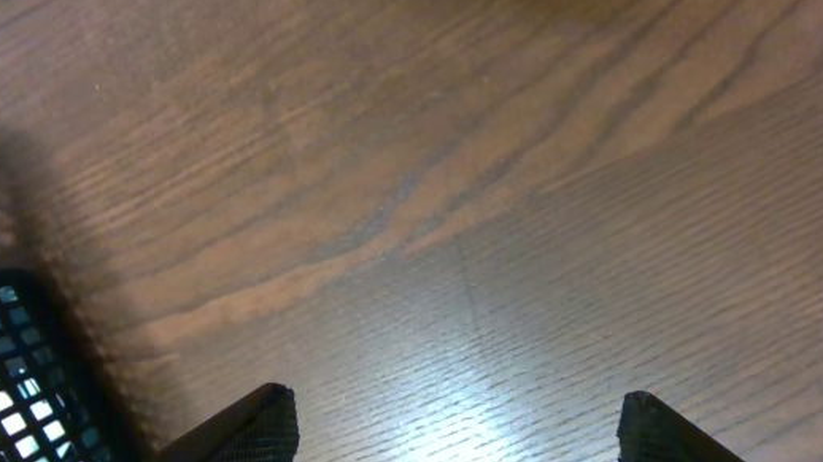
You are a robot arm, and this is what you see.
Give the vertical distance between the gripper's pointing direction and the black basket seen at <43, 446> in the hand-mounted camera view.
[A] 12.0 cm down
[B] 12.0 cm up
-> A
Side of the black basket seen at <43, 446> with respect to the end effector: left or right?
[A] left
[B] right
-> A
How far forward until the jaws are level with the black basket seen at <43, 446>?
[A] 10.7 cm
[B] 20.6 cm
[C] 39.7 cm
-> A
